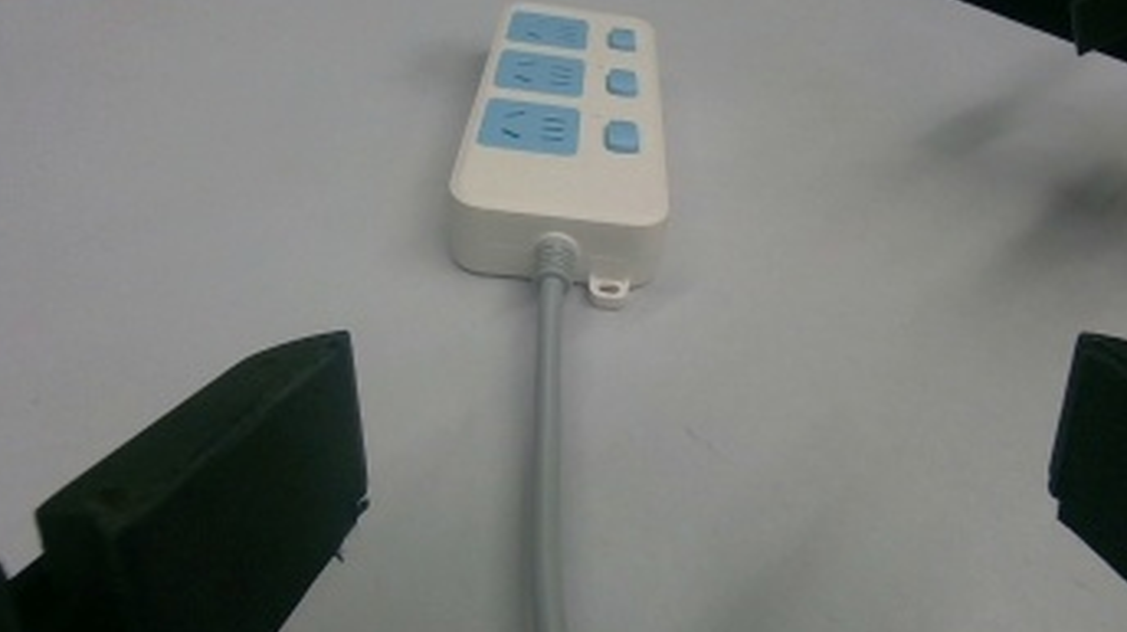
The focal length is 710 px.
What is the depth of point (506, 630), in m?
0.158
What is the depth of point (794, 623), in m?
0.170
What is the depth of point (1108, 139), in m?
0.393
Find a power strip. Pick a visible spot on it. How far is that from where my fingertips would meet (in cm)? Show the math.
Where the fingertips would meet: pixel (702, 355), depth ≈ 11.4 cm
Power strip: pixel (561, 152), depth ≈ 24.5 cm
Forward = object depth - fingertip depth = 24.5 - 11.4 = 13.1 cm
Right of the fingertips ≈ -3.7 cm
Down from the fingertips ≈ -6.1 cm
Distance = √(forward² + right² + down²) = √(13.1² + (-3.7)² + (-6.1)²) = 14.9 cm
